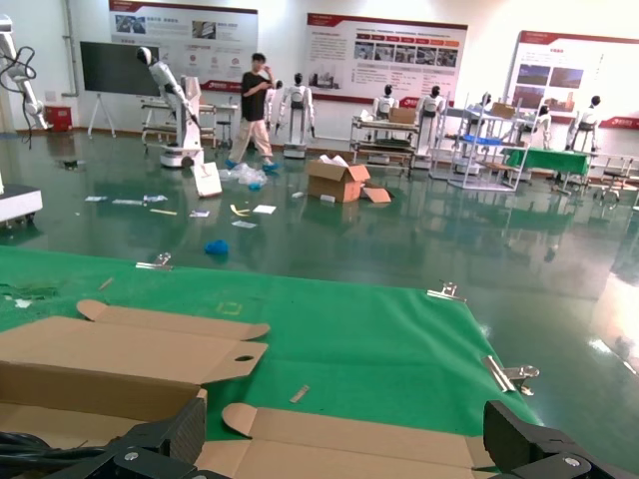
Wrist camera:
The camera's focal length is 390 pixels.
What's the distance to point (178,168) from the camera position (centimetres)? about 514.5 cm
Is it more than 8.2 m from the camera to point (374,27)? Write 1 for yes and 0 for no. 0
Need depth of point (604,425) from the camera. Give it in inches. about 56.6 in
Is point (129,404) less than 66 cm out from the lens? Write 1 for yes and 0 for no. 1
